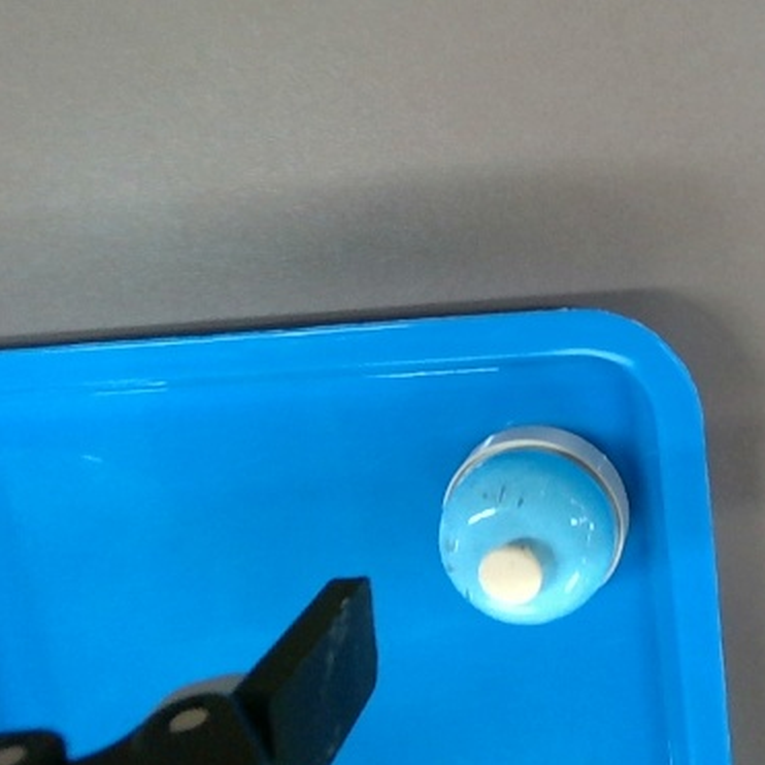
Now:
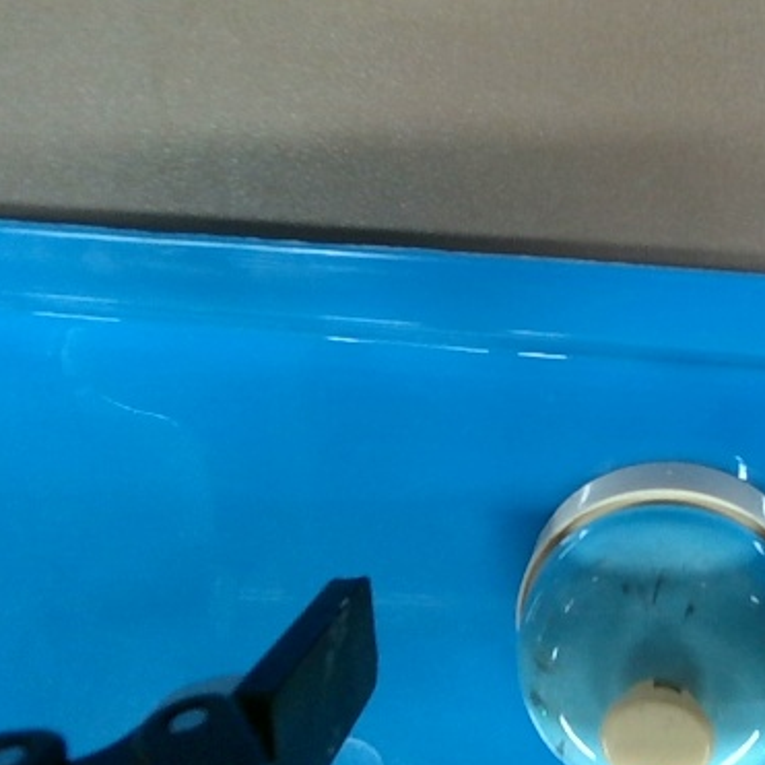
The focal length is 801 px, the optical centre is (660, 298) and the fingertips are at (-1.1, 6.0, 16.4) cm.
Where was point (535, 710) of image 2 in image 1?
[450, 575]
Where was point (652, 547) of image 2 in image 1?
[500, 472]
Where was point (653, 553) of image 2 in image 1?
[500, 475]
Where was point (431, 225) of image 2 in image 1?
[359, 304]
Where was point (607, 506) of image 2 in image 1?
[481, 455]
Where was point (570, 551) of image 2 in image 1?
[461, 483]
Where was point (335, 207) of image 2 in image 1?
[303, 301]
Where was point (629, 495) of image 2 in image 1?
[493, 448]
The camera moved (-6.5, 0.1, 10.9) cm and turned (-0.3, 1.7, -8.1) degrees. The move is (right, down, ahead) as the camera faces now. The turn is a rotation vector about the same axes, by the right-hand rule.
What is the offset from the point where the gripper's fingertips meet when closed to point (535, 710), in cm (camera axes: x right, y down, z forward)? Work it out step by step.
Match in image 1: (450, 575)
Lens distortion: small
Without the rotation = (450, 575) rotated by (0.3, -1.7, 8.1) degrees = (388, 539)
Disparity in y = 539 - 710 = -171 px
Pixels from centre = 539 - 298 = 241 px
Depth = (focal length * move down - pixels from centre * move ahead) / disparity = (801 * 0.1 - 241 * 10.9) / (-171) = (80.1 - 2626.9) / (-171) = -2546.8 / (-171) = 14.9 cm
Right of the camera = (x - centre x) * depth / focal length = (535 - 660) * 14.9 / 801 = -2.3 cm
Down from the camera = (y - centre y) * depth / focal length = (710 - 298) * 14.9 / 801 = 7.7 cm
From the fingertips = (right, down, depth) - fingertips = (-2.3, 7.7, 14.9) - (-1.1, 6.0, 16.4) = (-1.2, 1.7, -1.5) cm
Between the fingers? maybe
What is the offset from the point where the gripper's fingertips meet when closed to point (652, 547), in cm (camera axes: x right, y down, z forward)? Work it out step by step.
Match in image 1: (500, 472)
Lens distortion: small
Without the rotation = (500, 472) rotated by (0.3, -1.7, 8.1) degrees = (453, 443)
Disparity in x = 453 - 652 = -199 px
Pixels from centre = 453 - 660 = -207 px
Depth = (focal length * move right - pixels from centre * move ahead) / disparity = (801 * (-6.5) - (-207) * 10.9) / (-199) = (-5206.5 - (-2256.3)) / (-199) = -2950.2 / (-199) = 14.8 cm
Right of the camera = (x - centre x) * depth / focal length = (652 - 660) * 14.8 / 801 = -0.1 cm
Down from the camera = (y - centre y) * depth / focal length = (547 - 298) * 14.8 / 801 = 4.6 cm
From the fingertips = (right, down, depth) - fingertips = (-0.1, 4.6, 14.8) - (-1.1, 6.0, 16.4) = (1.0, -1.4, -1.6) cm
Between the fingers? maybe
